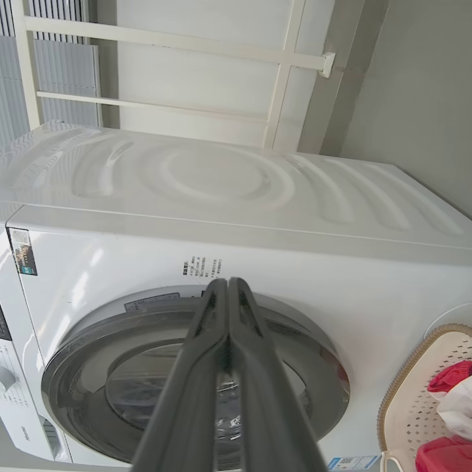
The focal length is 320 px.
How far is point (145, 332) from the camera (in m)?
0.412
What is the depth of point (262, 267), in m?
0.420
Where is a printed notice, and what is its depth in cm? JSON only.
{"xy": [202, 266], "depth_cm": 42.2}
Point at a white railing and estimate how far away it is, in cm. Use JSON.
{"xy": [284, 56], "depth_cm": 104.7}
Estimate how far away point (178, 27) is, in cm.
106.3
